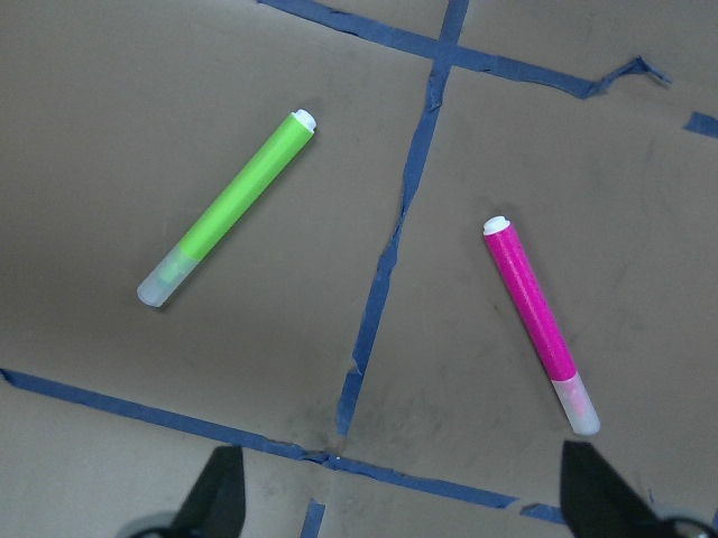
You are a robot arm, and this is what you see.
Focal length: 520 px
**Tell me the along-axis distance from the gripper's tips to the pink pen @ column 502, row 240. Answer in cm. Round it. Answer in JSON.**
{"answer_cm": 12}

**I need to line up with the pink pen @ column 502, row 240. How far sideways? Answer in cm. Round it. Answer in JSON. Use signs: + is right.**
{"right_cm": 6}

